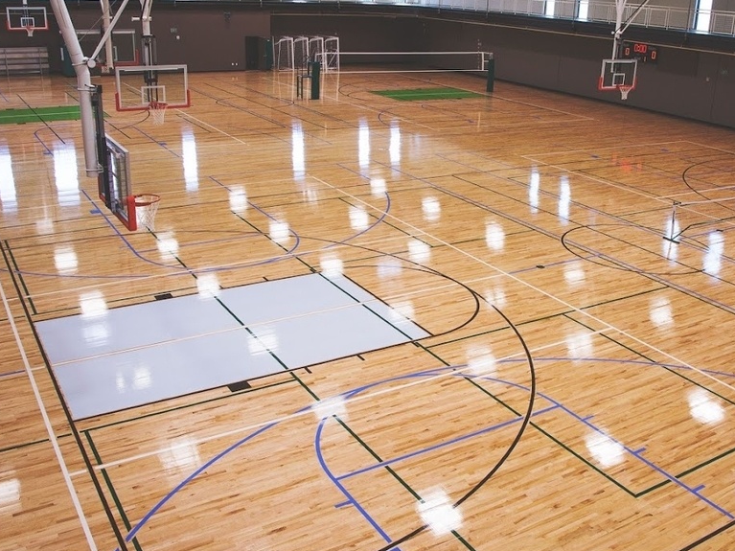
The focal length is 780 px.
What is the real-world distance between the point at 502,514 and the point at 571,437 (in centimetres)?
174

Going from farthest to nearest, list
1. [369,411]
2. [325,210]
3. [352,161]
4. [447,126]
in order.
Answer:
[447,126] → [352,161] → [325,210] → [369,411]

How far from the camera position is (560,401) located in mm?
10046

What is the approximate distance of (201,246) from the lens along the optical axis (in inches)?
599

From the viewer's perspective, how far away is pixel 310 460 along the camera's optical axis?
29.0 ft

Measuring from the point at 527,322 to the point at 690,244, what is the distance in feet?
19.4

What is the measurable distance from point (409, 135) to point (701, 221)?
1080 cm

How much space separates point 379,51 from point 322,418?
128 feet

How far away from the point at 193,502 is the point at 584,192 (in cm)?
1442

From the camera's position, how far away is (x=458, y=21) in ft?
131

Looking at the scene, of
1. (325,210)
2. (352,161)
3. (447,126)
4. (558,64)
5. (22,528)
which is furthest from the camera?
(558,64)

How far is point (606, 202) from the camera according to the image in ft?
61.8

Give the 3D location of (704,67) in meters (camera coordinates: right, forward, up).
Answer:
(13.49, 29.93, 8.31)

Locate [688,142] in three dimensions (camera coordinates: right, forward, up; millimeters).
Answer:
(11289, 26429, 4680)

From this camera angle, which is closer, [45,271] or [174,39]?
[45,271]

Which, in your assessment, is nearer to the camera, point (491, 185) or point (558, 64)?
point (491, 185)

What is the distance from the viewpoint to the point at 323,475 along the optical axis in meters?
8.57

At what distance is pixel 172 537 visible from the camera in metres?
7.68

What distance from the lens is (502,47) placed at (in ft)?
130

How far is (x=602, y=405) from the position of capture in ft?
32.7

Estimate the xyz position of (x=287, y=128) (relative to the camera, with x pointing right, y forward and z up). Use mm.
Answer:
(-2647, 26203, 4936)

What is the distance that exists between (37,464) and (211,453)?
72.2 inches

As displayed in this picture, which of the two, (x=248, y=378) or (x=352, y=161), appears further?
(x=352, y=161)
